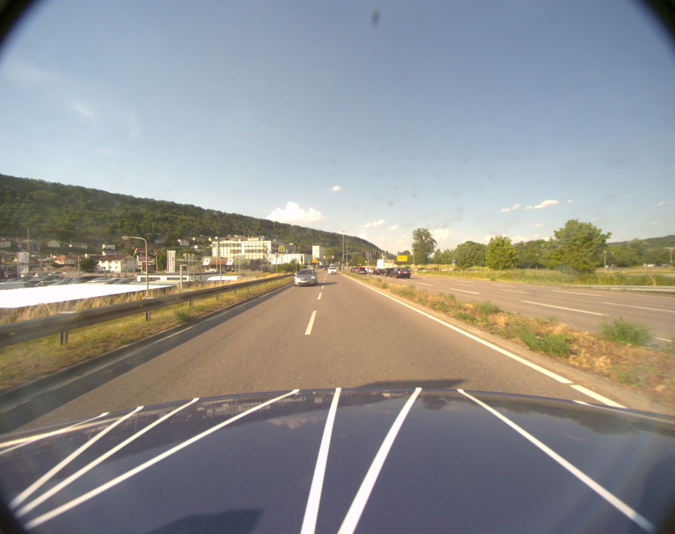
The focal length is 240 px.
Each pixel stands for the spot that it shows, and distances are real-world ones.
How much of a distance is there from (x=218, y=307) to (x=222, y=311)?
27.9 inches

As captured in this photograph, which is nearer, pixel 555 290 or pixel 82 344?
pixel 82 344

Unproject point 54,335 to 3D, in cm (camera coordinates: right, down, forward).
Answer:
(-476, 110, 398)

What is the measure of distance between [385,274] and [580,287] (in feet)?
75.2

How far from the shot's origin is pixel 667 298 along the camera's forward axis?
1300 cm

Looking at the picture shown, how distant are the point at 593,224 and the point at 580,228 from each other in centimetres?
124

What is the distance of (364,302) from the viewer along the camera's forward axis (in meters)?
10.6

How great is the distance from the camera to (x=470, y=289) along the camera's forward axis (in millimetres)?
16910

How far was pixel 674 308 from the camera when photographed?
978cm

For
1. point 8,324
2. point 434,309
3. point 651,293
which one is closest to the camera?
point 8,324

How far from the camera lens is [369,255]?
80.0ft

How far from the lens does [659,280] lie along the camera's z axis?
17.2 metres

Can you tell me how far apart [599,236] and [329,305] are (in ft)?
134

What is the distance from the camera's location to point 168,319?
7.14 m

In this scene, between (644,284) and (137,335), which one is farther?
(644,284)

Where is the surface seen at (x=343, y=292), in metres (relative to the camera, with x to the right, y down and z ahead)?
(0.28, 1.45, 14.73)

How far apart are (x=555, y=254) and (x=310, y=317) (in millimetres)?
41798

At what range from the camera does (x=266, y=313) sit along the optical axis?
8.92m

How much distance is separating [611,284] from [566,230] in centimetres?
1810

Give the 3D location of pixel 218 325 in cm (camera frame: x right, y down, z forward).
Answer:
(-365, 169, 718)

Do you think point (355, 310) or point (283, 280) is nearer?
point (355, 310)

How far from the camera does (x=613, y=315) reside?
7.86 metres

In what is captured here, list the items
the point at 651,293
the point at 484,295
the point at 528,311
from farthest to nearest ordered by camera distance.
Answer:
the point at 651,293, the point at 484,295, the point at 528,311
